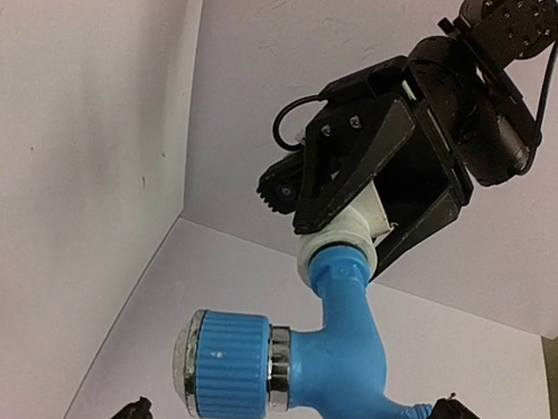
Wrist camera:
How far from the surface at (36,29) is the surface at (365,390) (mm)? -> That's roughly 305 millimetres.
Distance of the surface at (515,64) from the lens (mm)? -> The surface at (515,64) sits about 455 millimetres away.
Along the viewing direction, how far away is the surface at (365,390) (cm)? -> Estimated at 10.6 centimetres.
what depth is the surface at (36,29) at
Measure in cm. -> Maybe 22.7 centimetres.
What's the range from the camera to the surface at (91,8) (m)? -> Looks like 0.280 metres.
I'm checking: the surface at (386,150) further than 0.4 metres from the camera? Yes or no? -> No
